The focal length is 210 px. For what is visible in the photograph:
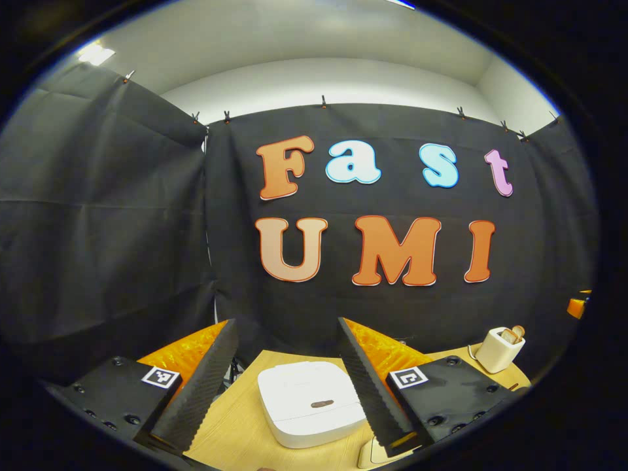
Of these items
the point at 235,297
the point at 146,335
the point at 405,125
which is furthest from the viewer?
the point at 235,297

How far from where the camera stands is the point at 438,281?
74.9 cm

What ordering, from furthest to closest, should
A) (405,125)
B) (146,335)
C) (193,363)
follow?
(405,125), (146,335), (193,363)

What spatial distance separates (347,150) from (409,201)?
1.232 ft

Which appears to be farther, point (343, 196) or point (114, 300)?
point (343, 196)

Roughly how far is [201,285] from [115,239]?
528 millimetres

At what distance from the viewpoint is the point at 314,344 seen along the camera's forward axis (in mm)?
881

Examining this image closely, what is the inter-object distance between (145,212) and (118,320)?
1.549 feet

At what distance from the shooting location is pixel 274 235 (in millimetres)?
945

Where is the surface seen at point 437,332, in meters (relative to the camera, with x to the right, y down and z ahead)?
(0.578, 0.484, 0.727)

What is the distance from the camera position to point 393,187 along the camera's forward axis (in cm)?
81.9

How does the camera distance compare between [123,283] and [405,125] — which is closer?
[123,283]

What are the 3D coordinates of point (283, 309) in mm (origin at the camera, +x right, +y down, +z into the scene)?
(-137, 404, 935)

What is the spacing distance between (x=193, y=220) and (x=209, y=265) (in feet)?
0.919

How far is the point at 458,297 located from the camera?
28.20 inches

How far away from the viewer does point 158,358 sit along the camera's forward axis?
0.069 meters

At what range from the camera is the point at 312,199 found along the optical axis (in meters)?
0.906

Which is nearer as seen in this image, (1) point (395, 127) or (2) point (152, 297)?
(2) point (152, 297)

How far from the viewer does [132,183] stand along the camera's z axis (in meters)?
0.535

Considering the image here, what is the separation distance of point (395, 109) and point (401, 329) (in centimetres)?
117.9

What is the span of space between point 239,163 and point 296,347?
113.9 cm

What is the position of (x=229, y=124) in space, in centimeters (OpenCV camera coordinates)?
(-48.1, -76.2, 101.5)

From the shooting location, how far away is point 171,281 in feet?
2.293
